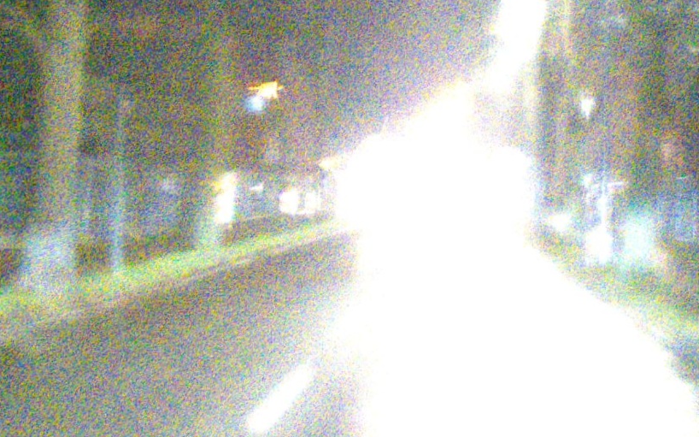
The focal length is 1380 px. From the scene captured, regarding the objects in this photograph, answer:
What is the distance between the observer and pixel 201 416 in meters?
9.09

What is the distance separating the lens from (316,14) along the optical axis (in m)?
55.6

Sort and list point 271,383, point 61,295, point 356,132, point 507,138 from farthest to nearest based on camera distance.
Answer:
point 507,138 > point 356,132 > point 61,295 > point 271,383

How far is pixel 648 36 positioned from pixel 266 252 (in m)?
13.5

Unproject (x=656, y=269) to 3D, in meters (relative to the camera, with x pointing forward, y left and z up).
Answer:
(22.82, -5.15, -0.83)

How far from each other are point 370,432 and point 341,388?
2124 millimetres

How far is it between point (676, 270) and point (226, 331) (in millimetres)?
10332

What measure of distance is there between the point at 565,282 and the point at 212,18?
10486 mm

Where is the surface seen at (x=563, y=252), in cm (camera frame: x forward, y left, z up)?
(3248, -507, -79)

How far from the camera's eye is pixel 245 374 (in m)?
11.3

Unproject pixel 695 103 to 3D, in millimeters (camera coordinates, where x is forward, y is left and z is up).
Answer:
(22612, -5763, 1826)

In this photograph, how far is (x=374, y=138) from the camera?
70.8m

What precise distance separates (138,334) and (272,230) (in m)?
27.9

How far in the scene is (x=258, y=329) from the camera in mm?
15517

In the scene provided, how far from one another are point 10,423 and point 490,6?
52163mm

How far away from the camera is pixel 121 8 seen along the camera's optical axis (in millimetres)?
19209

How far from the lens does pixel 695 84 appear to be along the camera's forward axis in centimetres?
2245

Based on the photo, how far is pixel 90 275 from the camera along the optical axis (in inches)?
864

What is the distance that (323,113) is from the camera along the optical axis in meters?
55.7

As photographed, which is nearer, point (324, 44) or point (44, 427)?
point (44, 427)

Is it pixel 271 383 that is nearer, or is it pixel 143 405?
pixel 143 405

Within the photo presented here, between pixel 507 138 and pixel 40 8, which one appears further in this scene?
pixel 507 138

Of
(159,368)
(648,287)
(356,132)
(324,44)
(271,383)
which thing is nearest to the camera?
(271,383)
